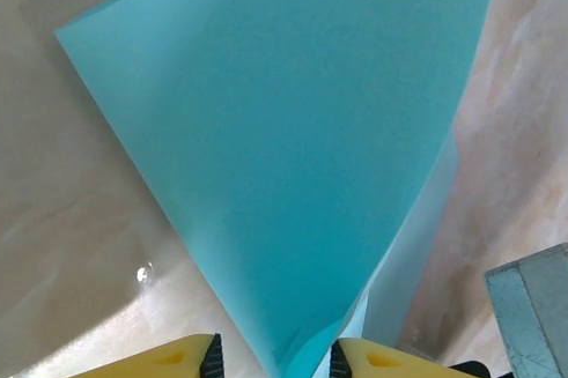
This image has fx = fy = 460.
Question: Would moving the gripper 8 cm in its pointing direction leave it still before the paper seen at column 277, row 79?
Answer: Nope

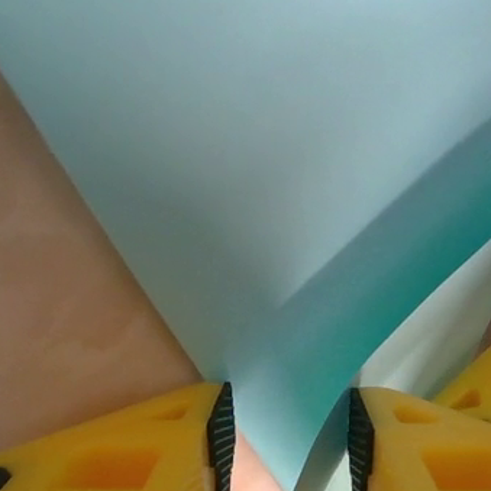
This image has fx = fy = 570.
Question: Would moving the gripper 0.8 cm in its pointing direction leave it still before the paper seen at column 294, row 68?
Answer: Yep

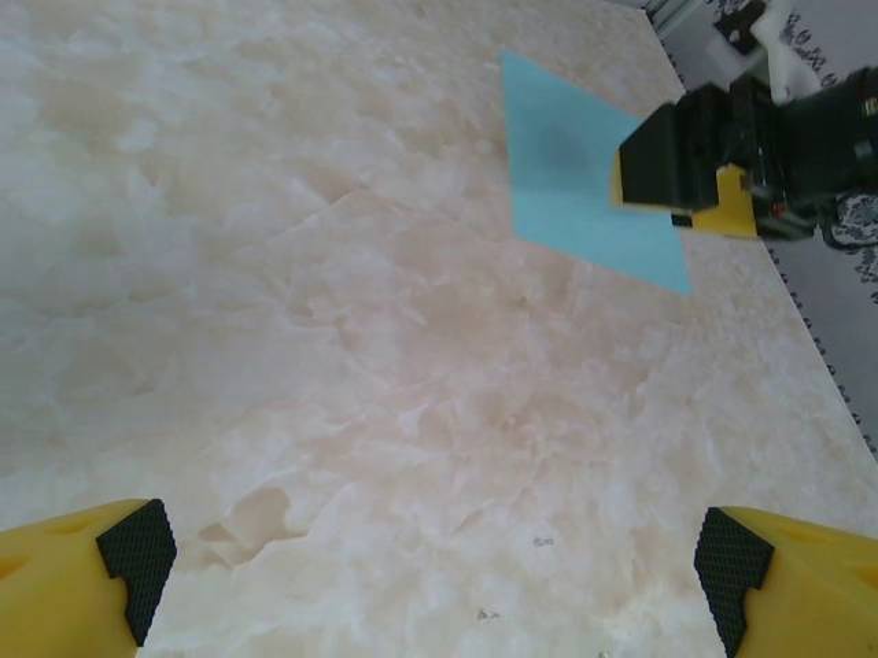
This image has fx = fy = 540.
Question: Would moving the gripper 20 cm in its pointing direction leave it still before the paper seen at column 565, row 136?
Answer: Yep

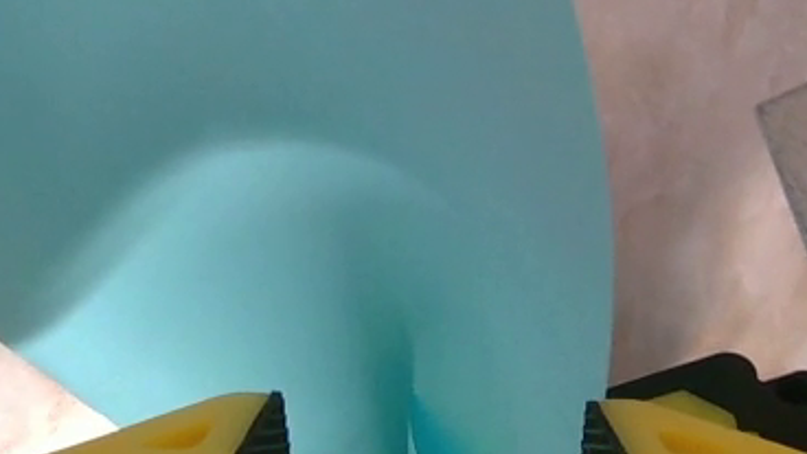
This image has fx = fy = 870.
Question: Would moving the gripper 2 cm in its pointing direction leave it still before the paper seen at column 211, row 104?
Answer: Yep

